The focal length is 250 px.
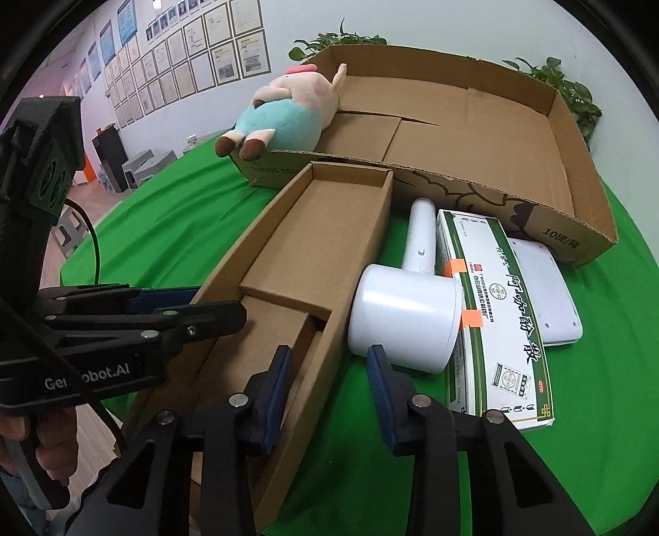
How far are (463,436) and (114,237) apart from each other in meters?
0.500

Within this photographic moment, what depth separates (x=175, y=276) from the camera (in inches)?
9.63

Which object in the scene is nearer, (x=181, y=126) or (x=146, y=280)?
(x=146, y=280)

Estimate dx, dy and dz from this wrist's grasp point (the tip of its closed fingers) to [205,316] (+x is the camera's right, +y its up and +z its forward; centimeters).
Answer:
(-7.0, 1.9, 0.0)

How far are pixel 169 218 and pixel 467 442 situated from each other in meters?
0.399

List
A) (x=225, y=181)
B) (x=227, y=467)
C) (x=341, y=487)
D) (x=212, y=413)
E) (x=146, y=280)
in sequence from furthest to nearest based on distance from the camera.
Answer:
(x=225, y=181)
(x=146, y=280)
(x=341, y=487)
(x=212, y=413)
(x=227, y=467)

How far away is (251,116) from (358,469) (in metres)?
0.357

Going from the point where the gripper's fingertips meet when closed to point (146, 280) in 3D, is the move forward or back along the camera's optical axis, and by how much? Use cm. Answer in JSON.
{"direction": "forward", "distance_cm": 11.1}

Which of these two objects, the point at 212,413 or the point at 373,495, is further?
the point at 373,495

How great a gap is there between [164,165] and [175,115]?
0.573 metres

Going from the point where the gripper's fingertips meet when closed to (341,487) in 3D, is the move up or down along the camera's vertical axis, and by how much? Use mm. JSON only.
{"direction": "down", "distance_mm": 88}

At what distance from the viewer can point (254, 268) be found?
19.0 cm

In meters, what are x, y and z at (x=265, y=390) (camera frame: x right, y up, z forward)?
(-0.025, -0.040, 0.090)

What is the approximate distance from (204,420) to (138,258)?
0.300m

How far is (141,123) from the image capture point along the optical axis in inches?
79.41

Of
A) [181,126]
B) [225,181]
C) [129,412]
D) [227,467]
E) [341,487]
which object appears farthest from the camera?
[181,126]

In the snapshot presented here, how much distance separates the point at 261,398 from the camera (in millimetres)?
85

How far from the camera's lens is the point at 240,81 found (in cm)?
133.7

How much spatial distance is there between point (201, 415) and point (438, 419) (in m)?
0.080

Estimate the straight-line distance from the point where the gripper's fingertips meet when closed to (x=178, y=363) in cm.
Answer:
9.6

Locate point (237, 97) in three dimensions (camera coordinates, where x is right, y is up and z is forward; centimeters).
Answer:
(-69.9, 143.5, 145.6)

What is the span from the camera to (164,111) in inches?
70.16

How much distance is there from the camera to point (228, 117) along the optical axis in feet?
5.314

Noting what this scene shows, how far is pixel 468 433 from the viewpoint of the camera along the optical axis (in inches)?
2.60

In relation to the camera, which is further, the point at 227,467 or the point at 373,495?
the point at 373,495

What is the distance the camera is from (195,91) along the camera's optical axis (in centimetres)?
150.7

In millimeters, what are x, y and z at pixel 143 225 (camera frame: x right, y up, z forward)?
(-298, 96, 317)
